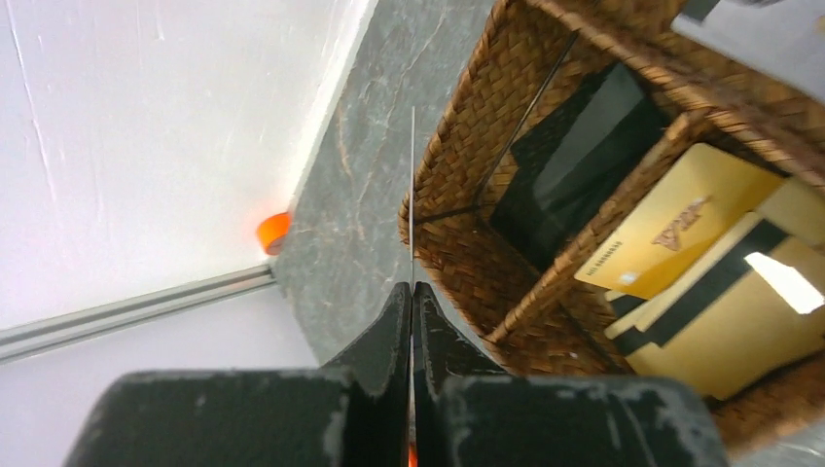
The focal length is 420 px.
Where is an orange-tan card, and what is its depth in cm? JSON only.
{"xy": [714, 187], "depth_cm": 18.1}
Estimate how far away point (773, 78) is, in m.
0.177
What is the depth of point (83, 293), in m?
0.504
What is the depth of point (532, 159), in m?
0.269
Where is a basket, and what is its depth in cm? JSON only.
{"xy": [714, 94], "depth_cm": 14.8}
